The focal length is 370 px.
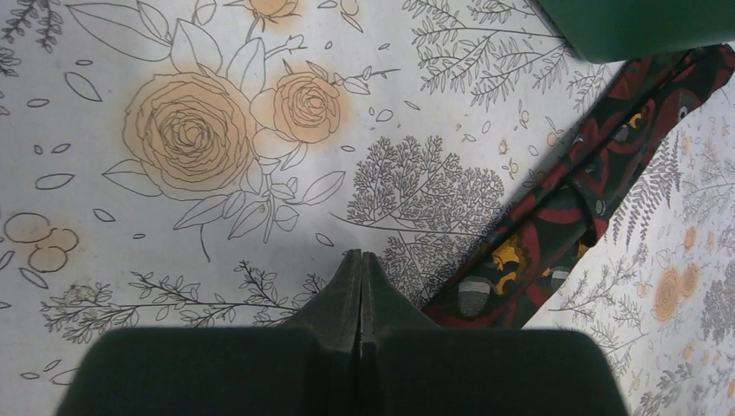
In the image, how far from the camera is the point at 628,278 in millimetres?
270

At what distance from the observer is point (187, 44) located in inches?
4.59

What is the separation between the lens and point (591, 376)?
0.03 m

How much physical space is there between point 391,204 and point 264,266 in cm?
5.8

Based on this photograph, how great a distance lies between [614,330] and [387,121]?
0.24 m

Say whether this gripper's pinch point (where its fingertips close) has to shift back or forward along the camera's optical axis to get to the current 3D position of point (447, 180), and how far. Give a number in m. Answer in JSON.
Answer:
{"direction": "forward", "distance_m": 0.025}

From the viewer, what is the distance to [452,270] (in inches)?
7.14

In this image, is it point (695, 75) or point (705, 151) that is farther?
point (705, 151)

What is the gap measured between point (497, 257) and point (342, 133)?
0.312ft

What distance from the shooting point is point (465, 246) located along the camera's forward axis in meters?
0.18

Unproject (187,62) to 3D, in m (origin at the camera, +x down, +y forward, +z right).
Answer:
(-0.047, 0.117, -0.058)

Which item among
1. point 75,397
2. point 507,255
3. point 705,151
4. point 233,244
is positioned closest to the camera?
point 75,397

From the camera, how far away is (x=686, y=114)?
270mm

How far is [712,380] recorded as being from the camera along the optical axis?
1.214 ft

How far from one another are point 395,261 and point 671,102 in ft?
0.77

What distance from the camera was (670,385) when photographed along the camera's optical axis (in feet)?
1.05

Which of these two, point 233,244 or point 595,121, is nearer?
point 233,244

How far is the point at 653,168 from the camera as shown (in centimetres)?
27.5

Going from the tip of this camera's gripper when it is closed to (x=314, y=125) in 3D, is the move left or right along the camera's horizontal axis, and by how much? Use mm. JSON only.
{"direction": "left", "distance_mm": 18}

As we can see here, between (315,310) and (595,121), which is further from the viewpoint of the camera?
(595,121)

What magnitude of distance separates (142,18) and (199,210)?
0.196 feet

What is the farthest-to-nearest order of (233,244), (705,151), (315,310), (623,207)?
(705,151), (623,207), (233,244), (315,310)

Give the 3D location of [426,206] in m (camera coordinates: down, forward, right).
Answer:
(-0.002, 0.170, 0.026)

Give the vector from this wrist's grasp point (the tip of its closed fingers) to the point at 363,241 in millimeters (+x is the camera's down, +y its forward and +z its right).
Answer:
(-7, 6, 0)

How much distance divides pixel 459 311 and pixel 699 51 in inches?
11.38

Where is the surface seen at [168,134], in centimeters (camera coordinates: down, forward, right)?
(-2.4, 11.6, -6.3)

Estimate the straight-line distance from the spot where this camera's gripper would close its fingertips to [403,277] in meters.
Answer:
0.03
